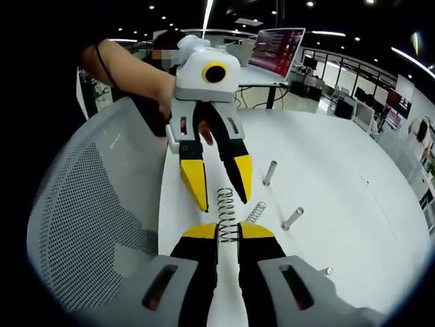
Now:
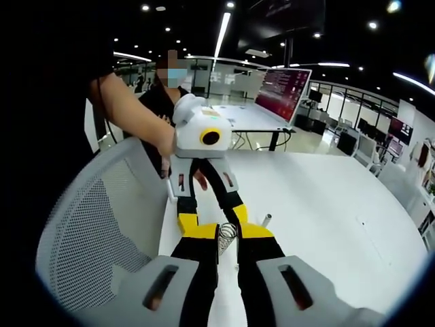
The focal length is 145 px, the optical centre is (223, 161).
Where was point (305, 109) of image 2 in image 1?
[300, 75]
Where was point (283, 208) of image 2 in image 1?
[287, 160]
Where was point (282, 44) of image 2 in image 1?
[274, 12]
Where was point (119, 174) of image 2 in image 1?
[113, 135]
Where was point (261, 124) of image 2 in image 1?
[257, 79]
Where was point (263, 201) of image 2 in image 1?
[266, 154]
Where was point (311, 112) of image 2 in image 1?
[306, 79]
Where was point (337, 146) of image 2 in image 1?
[334, 113]
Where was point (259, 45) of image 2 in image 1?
[250, 14]
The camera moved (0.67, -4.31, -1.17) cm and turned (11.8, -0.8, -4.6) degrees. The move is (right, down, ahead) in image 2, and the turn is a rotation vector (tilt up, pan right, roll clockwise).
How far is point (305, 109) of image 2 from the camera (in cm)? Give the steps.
Match in image 1: (300, 75)
Lens distortion: too large to triangulate
Estimated depth ≈ 438.1 cm
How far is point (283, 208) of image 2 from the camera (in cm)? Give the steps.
Match in image 1: (287, 160)
Lens distortion: too large to triangulate
Estimated depth ≈ 35.0 cm
